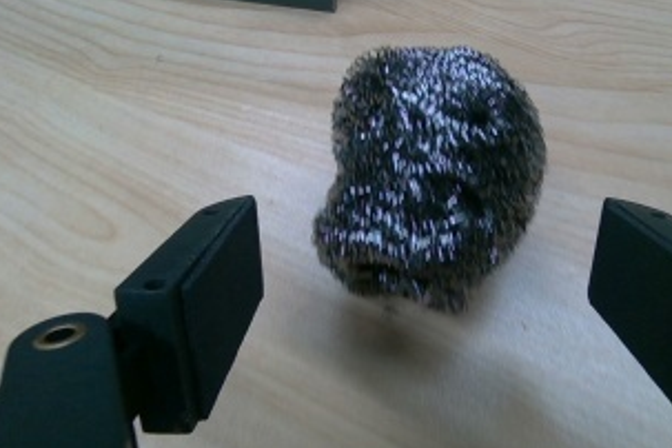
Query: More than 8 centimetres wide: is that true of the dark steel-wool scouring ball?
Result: no
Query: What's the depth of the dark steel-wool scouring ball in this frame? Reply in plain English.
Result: Somewhere near 10.2 centimetres.
